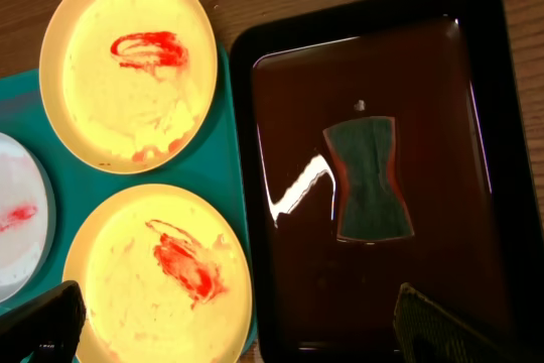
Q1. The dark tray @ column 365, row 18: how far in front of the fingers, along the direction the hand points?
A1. 21cm

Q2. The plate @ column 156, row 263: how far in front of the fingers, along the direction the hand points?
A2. 17cm

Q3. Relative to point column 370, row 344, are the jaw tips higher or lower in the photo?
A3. higher

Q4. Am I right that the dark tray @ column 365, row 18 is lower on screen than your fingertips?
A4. no

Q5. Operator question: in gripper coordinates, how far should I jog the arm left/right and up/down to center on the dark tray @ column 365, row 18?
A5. 10cm right and 8cm up

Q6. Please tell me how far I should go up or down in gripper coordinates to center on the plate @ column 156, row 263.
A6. 12cm down

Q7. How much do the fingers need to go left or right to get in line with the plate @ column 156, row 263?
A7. 8cm left

